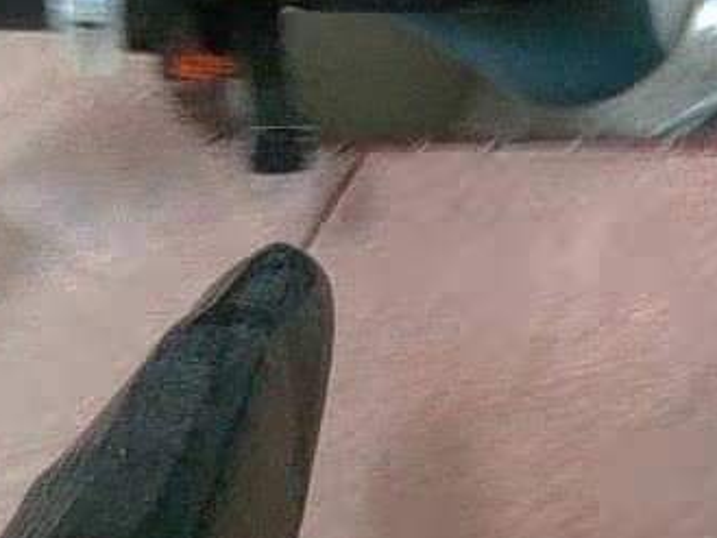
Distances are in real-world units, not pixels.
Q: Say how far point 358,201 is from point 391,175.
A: 1.0 cm
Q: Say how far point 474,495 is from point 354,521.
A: 1.9 cm
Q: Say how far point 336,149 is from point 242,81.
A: 5.0 cm
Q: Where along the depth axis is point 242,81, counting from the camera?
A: 16.9 cm
